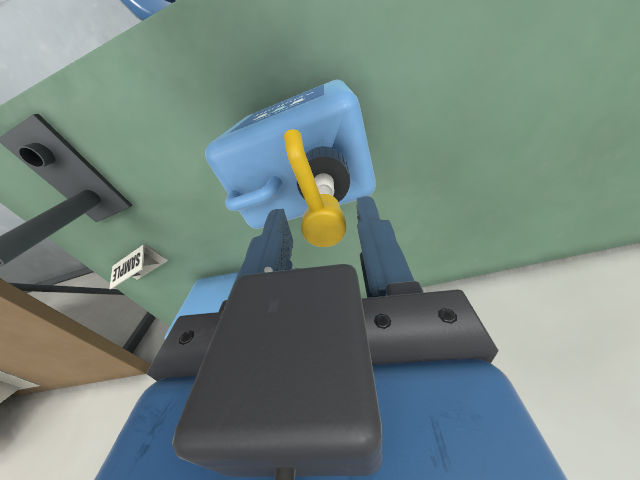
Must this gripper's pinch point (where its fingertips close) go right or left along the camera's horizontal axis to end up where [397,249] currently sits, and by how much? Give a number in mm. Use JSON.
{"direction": "right", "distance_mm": 32}

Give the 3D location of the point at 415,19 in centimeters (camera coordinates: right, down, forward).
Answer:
(12.3, -28.4, 29.7)

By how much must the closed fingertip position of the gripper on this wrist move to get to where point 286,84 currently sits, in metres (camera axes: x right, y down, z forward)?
(-0.051, -0.217, 0.183)

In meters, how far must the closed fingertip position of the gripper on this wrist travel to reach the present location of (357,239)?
0.370

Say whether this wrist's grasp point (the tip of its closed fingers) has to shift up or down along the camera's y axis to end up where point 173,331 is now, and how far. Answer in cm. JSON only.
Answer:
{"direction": "down", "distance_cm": 4.3}

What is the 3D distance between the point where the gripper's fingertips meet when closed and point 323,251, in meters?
0.386

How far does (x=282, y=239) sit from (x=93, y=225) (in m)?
0.604

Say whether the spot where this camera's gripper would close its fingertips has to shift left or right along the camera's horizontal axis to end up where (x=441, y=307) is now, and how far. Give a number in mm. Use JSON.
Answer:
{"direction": "right", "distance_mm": 33}

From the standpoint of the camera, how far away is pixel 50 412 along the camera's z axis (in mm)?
733

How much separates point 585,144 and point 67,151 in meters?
0.880

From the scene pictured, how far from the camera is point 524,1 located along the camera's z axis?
0.937 ft

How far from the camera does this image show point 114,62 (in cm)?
32.7

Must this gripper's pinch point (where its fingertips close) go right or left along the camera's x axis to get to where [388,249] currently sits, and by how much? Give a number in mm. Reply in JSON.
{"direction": "right", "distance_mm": 29}

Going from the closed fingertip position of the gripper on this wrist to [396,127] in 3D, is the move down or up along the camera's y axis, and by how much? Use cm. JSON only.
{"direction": "up", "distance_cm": 17.0}

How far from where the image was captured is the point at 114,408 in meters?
0.662

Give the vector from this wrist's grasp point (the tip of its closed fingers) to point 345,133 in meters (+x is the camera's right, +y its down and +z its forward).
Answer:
(0.023, -0.089, 0.064)

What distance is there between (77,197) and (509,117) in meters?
0.749

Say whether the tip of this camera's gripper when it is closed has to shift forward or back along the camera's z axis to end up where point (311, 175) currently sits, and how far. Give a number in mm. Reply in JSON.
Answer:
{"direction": "back", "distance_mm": 25}

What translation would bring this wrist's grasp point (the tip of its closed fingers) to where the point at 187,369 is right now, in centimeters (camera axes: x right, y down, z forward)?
(-3.9, 5.0, -9.3)

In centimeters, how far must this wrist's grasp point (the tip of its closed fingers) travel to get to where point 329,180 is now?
5.4
